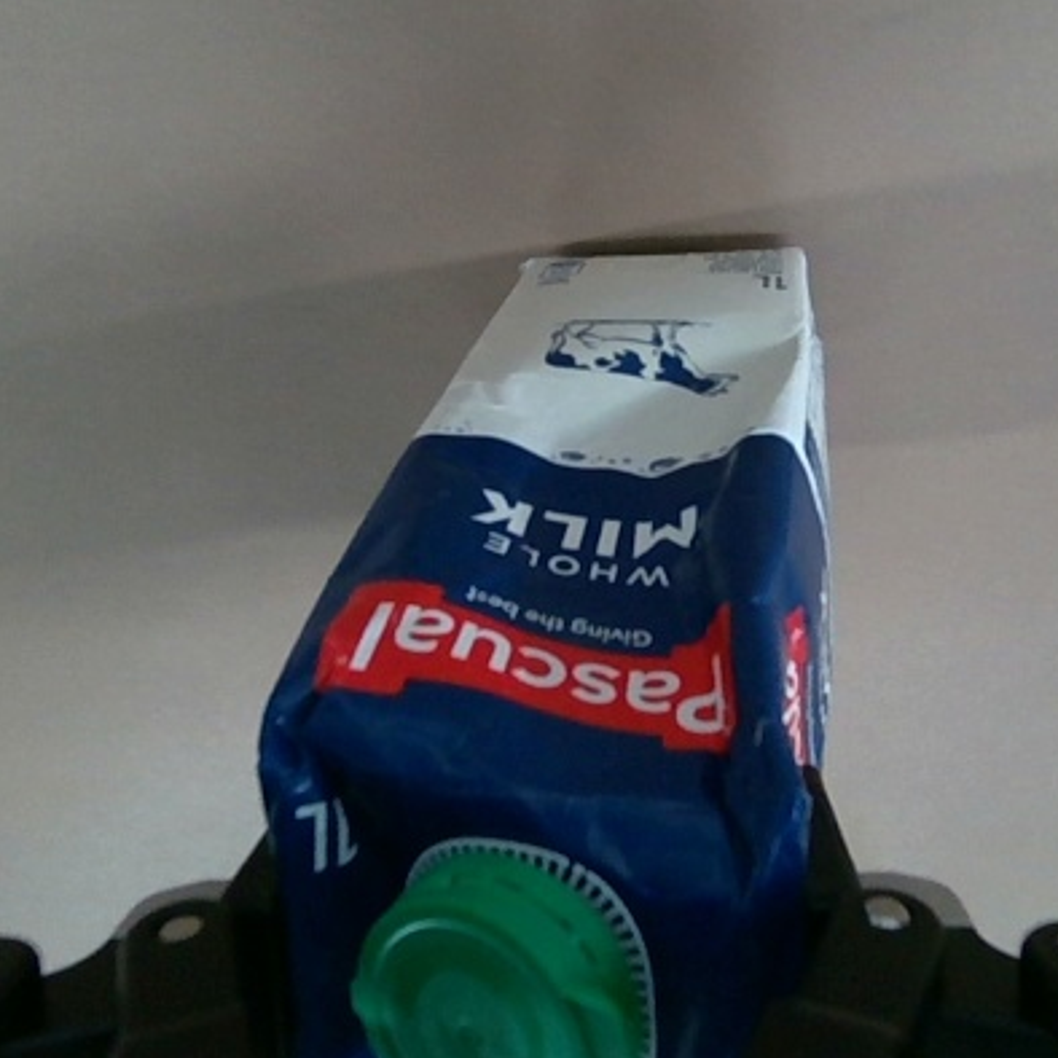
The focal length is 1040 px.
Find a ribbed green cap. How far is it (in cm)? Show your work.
Location: (503, 959)
Edges: (361, 954), (645, 954)
Size in the image = 645 - 361 = 284 px
True size ≈ 3.0 cm
Depth = focal length * true size / size in the image = 1040 * 3.0 / 284 = 11.0 cm
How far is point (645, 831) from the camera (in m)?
0.109
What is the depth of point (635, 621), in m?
0.137
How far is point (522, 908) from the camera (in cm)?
10.7
